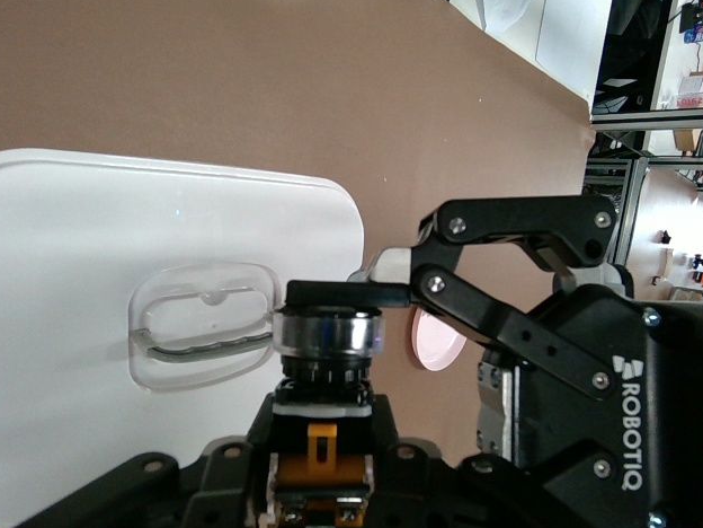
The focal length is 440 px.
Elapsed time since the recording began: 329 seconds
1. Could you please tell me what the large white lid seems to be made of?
It seems to be made of plastic.
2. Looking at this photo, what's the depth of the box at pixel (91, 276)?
~27.1 cm
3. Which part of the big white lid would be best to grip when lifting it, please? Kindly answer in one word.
Handle
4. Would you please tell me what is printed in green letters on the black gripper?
The letters are white: ROBOTIQ.
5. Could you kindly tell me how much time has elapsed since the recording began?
329 seconds have elapsed since the recording began.
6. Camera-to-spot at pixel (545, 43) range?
~94.3 cm
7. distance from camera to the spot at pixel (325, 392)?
~13.0 cm
